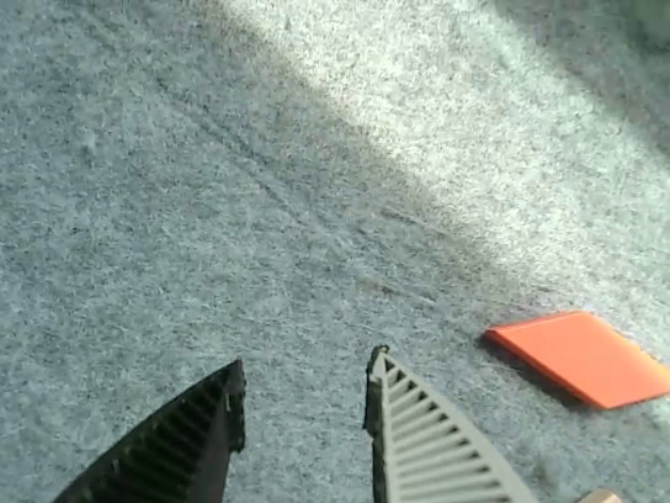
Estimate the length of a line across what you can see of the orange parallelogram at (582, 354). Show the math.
Real size: about 2.6 cm
Edges: (562, 386), (603, 323)
Size in pixels = sqrt((603 - 562)^2 + (386 - 323)^2) = 75 px
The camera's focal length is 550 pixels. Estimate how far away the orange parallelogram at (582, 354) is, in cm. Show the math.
Depth = focal length * real size / size in pixels = 550 * 2.6 / 75 = 19.1 cm
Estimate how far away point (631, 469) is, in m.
0.201
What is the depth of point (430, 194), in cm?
19.8
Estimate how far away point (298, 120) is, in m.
0.193
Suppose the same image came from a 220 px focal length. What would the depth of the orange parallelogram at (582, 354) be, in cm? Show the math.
Depth = focal length * real size / size in pixels = 220 * 2.6 / 75 = 7.6 cm
